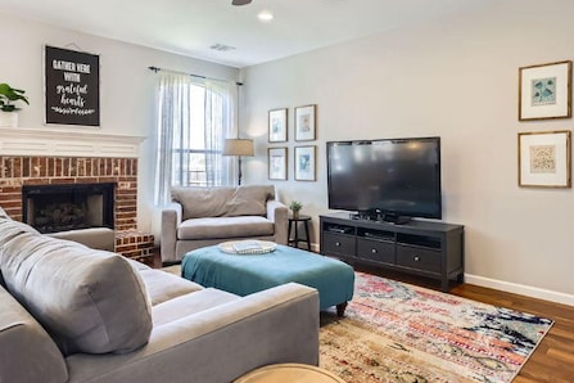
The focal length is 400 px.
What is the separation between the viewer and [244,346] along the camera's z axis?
1.38 metres

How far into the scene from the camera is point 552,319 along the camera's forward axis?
294 centimetres

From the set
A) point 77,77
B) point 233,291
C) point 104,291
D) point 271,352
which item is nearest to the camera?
point 104,291

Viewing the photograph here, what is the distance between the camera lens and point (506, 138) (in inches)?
137

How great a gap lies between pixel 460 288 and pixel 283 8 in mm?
3020

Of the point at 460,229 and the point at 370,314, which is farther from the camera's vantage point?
the point at 460,229

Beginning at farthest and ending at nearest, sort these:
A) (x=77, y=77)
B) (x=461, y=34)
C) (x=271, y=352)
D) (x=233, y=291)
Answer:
(x=77, y=77)
(x=461, y=34)
(x=233, y=291)
(x=271, y=352)

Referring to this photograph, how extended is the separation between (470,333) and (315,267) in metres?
1.10

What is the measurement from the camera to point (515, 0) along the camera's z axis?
3328 mm

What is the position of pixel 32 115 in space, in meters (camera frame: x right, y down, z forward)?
(-2.64, -0.80, 4.23)

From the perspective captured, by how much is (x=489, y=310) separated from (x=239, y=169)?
393cm

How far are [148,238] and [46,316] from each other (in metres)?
3.72

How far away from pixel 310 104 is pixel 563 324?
136 inches

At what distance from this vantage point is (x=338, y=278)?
2.85 m

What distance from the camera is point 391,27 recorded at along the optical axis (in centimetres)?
414

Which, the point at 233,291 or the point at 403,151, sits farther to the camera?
the point at 403,151

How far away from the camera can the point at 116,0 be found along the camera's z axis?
3.55 meters

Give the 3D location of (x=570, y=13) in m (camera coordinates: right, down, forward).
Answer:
(2.26, -1.41, 3.06)

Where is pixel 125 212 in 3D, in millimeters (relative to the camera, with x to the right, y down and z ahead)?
(-1873, 235, 4773)

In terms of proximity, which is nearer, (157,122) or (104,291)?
(104,291)

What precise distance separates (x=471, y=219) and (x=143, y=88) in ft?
13.2

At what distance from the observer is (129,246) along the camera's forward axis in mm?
4598

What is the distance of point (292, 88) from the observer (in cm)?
531
